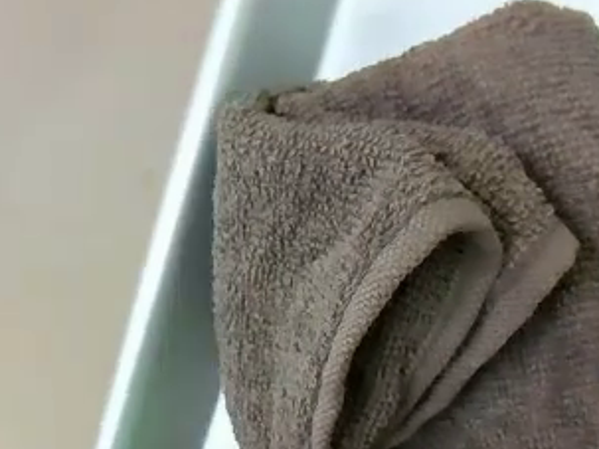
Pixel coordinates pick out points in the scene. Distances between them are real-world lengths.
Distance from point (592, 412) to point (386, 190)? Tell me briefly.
Looks like 5.5 centimeters.
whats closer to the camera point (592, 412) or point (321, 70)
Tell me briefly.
Point (592, 412), I think.
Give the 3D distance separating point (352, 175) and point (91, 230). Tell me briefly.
Roughly 11.3 centimeters in a straight line.
